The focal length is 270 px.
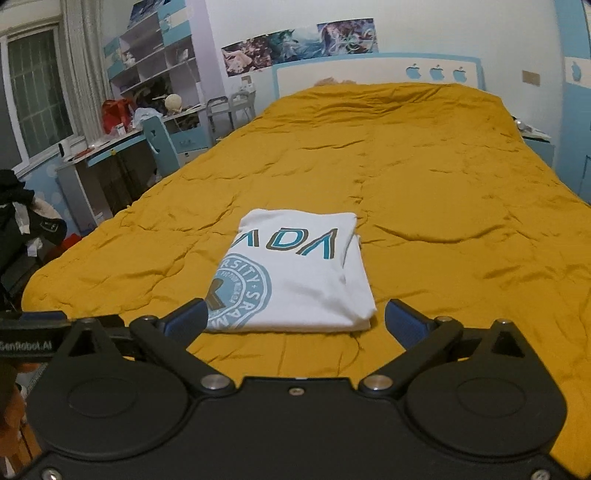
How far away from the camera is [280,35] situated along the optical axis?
1.634 metres

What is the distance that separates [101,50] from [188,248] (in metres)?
2.615

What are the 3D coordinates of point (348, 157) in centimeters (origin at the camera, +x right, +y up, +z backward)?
(16.7, 29.2, -91.4)

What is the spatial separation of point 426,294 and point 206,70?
86.78 inches

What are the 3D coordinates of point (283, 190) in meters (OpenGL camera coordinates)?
(-0.045, 0.142, -0.747)

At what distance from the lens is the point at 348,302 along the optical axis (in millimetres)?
358

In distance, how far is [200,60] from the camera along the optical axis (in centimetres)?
168.9

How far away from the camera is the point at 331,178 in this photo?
2.530ft

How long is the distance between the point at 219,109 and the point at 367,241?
168.2 cm

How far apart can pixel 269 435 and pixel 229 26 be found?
2.438 meters

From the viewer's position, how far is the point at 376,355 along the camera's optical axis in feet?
0.989

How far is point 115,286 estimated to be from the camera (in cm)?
45.1

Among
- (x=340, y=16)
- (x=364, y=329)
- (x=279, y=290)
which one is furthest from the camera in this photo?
(x=340, y=16)

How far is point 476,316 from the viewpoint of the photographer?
1.009 ft

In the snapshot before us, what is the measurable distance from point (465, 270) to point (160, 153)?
1.519m

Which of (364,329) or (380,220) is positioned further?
(380,220)

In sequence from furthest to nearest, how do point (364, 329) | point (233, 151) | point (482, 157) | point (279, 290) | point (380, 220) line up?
point (233, 151)
point (482, 157)
point (380, 220)
point (279, 290)
point (364, 329)

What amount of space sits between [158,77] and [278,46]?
117.8 cm

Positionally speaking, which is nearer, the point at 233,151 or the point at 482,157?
the point at 482,157

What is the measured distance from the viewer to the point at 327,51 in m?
1.634

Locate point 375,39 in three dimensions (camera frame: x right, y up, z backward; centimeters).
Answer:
(52.1, 140.6, -148.9)

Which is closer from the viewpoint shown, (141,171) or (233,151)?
(233,151)

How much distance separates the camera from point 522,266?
0.355 meters
